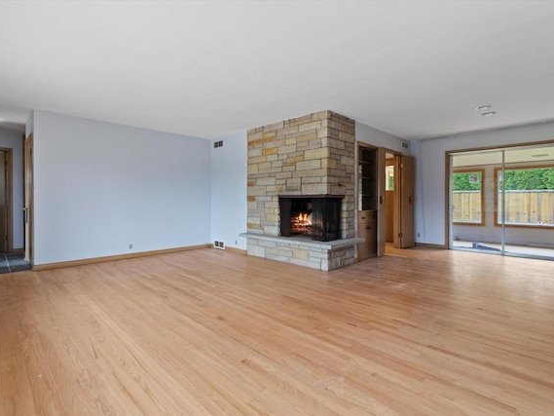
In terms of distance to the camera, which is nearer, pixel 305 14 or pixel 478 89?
pixel 305 14

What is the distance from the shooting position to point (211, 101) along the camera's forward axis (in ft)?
14.4

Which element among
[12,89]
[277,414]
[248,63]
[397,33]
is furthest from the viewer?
[12,89]

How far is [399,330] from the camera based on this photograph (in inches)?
105

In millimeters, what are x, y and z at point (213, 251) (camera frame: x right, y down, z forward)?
(-1403, 965, 6532)

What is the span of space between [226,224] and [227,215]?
20 cm

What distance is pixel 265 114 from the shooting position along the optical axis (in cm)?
509

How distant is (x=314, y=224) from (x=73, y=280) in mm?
3769

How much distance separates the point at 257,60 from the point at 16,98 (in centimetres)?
372

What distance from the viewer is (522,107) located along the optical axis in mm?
4808

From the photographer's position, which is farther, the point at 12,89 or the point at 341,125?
the point at 341,125

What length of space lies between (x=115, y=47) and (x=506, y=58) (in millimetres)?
3910

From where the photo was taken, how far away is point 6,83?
3.62 m

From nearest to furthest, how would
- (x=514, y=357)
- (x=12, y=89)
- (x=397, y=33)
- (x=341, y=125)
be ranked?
(x=514, y=357), (x=397, y=33), (x=12, y=89), (x=341, y=125)

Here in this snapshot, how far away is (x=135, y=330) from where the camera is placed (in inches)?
102

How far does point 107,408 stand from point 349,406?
133cm

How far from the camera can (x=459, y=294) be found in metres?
3.69

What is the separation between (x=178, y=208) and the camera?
260 inches

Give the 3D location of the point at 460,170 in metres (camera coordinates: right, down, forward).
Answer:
(4.25, -0.88, 7.11)

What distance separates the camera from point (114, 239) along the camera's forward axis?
5.60 meters

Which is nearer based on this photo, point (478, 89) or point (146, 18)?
point (146, 18)

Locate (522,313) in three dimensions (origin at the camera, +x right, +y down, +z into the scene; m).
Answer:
(2.48, 1.06, 3.11)

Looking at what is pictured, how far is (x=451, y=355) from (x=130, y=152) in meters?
5.93
